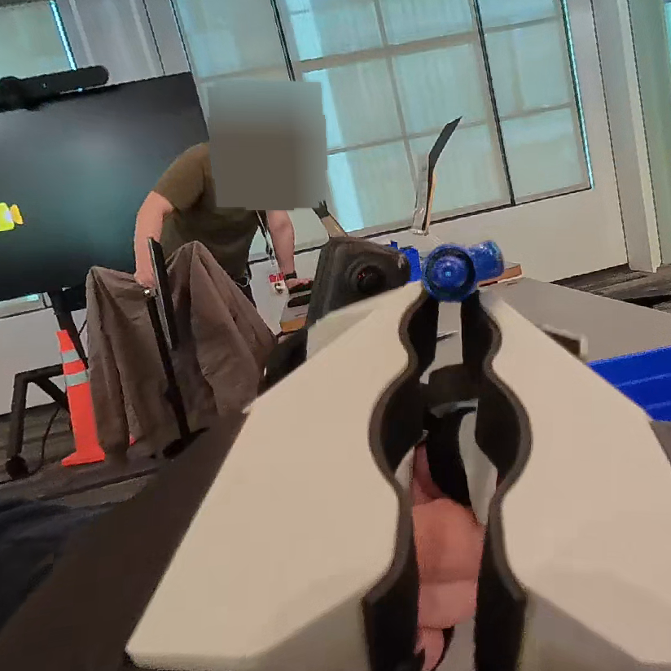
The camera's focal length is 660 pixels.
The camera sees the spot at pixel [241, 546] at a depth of 8 centimetres.
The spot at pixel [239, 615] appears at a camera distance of 7 centimetres.
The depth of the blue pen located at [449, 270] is 12 centimetres.
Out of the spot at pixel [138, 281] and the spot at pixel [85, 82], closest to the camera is the spot at pixel [138, 281].
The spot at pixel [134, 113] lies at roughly 373 centimetres from the camera.
